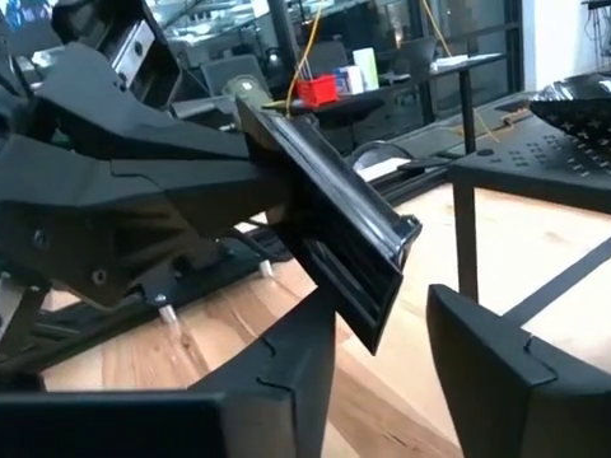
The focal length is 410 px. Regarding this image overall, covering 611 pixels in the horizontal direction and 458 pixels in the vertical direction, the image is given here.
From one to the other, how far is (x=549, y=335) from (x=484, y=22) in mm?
4876

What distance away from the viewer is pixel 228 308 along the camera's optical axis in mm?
412

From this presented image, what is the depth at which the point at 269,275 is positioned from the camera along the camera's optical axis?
0.451 m

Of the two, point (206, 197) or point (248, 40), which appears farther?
point (248, 40)

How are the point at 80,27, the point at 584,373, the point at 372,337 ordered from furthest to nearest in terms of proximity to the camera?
the point at 80,27 > the point at 372,337 > the point at 584,373

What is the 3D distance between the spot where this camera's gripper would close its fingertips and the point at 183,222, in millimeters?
67

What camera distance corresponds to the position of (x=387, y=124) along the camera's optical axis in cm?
381.0

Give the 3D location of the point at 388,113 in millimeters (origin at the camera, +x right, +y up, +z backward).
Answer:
(783, 1074, -3787)

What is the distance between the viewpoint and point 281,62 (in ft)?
10.905

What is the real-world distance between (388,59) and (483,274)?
2351 millimetres

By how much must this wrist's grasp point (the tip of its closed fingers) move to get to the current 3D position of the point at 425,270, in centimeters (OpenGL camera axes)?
(9.3, -2.1, -27.5)

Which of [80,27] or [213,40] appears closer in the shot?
[80,27]

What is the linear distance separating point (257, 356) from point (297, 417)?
0.038ft

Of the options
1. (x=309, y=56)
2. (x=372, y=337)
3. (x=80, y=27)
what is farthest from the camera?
(x=309, y=56)

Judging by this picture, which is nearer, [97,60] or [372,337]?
[372,337]

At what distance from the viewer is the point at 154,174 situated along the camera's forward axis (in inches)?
4.88

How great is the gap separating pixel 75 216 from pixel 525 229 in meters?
0.405

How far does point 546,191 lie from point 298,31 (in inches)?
138.89

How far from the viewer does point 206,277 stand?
17.29 inches

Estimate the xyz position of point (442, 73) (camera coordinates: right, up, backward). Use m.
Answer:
(0.833, 0.948, -2.429)

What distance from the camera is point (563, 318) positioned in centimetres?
27.8

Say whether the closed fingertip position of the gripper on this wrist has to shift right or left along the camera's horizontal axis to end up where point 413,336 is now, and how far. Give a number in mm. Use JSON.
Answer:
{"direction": "right", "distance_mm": 60}

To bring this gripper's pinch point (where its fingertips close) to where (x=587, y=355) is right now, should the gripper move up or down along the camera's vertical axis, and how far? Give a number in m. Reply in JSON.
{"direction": "down", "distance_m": 0.062}

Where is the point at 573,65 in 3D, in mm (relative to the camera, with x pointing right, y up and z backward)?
(2811, 1722, -4038)

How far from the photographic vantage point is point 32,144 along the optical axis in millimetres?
120

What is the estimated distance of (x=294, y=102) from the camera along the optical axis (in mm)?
2338
